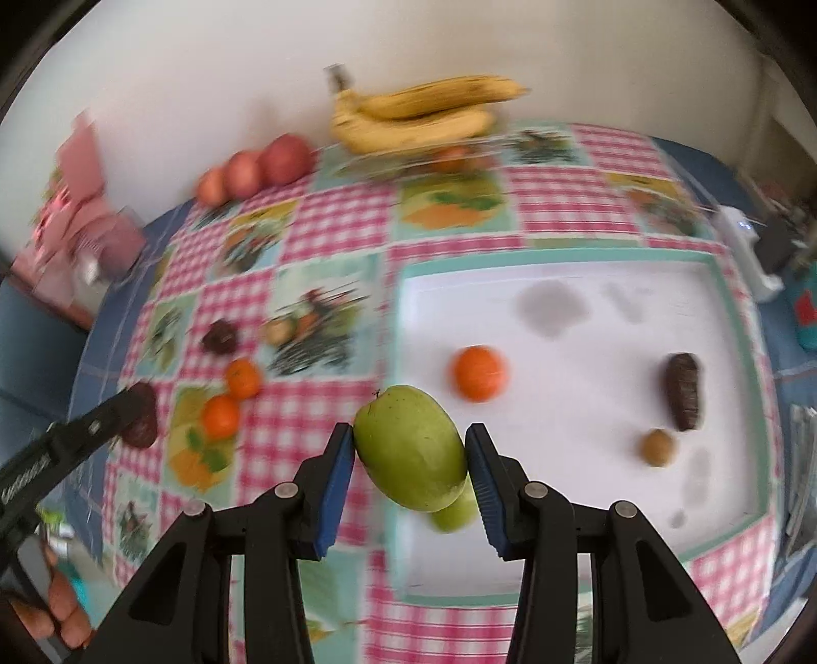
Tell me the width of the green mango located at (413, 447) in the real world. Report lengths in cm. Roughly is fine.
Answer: In reality, the green mango located at (413, 447) is 4 centimetres wide.
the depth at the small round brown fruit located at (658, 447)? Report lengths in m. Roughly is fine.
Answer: In this image, the depth of the small round brown fruit located at (658, 447) is roughly 0.14 metres.
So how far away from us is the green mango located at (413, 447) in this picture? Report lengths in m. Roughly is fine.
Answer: From where the picture was taken, the green mango located at (413, 447) is about 0.10 metres away.
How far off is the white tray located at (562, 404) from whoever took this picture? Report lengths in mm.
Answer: The range from the camera to the white tray located at (562, 404) is 193 millimetres.
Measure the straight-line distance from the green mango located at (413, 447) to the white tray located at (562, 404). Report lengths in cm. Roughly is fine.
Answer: The direct distance between the green mango located at (413, 447) and the white tray located at (562, 404) works out to 14 centimetres.
